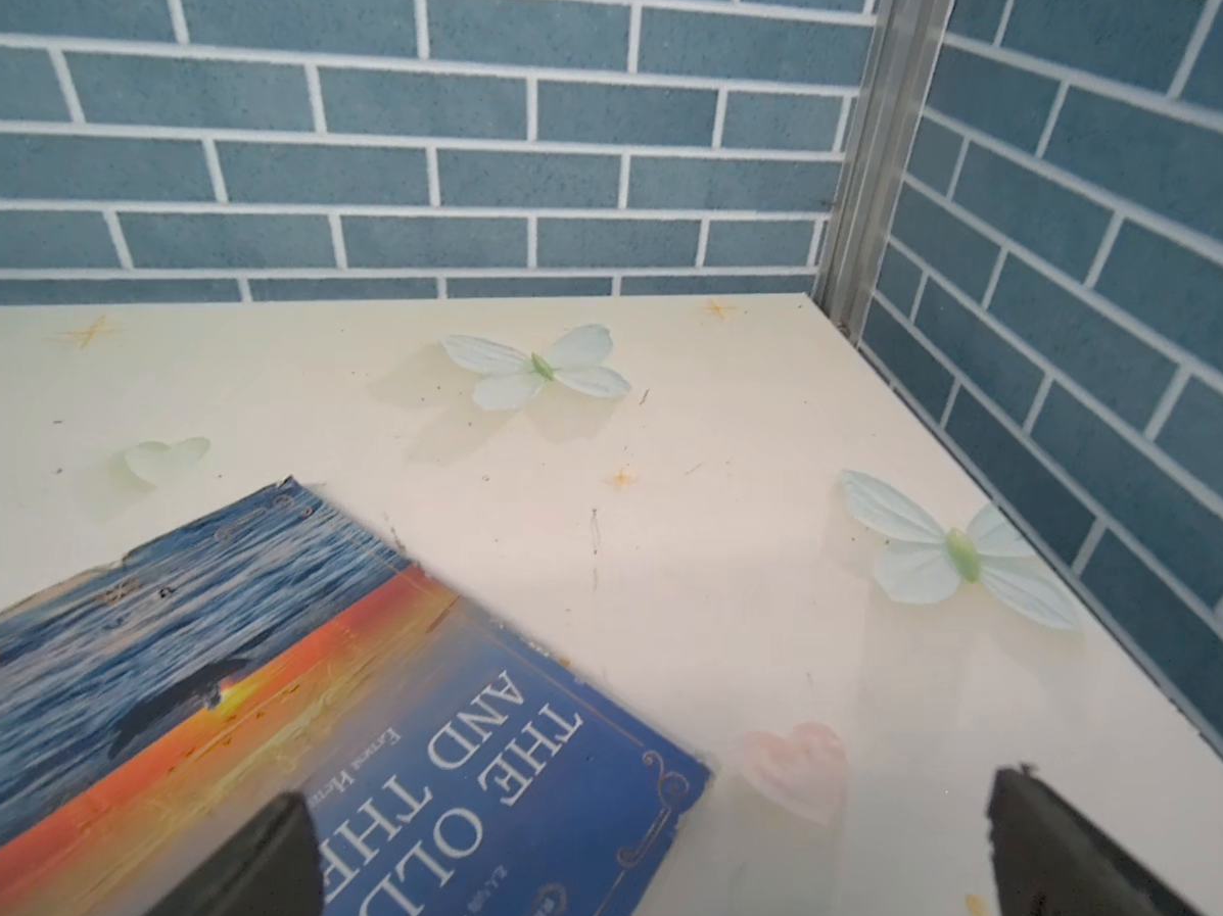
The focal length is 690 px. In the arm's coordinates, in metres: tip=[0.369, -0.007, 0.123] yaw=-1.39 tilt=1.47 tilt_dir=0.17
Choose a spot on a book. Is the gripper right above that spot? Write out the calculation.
Book: pixel (53, 756)
Spot straight below the gripper: below the picture
Offset right in the picture ≈ -0.155 m
Offset up in the picture ≈ 0.059 m
Picture right, in the arm's axes = (cos(yaw), sin(yaw)) = (cos(-1.39), sin(-1.39)) = (0.180, -0.984)
Picture up, in the arm's axes = (-sin(yaw), cos(yaw)) = (0.984, 0.180)
Move = offset right × picture right + offset up × picture up = -0.155 × (0.180, -0.984) + 0.059 × (0.984, 0.180) = (0.030, 0.163) m
New position = tip + move = (0.369, -0.007) + (0.030, 0.163) = (0.399, 0.156) m
Distance to move = √(0.030² + 0.163²) = 0.166 m
Lined up (within 0.02 m)? 0.166 ≥ 0.02, so no
